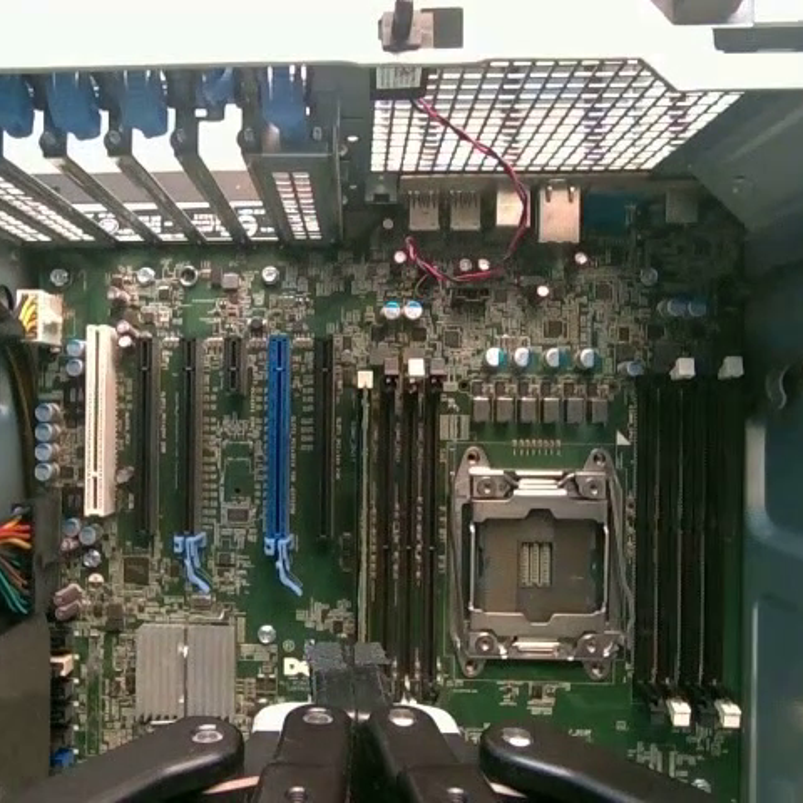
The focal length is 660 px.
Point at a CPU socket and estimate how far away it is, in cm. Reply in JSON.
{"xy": [537, 556], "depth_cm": 29.6}
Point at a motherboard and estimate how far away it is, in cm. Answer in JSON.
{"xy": [322, 455], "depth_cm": 29.7}
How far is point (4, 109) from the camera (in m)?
0.190
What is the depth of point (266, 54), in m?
0.154
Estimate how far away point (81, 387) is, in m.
0.308
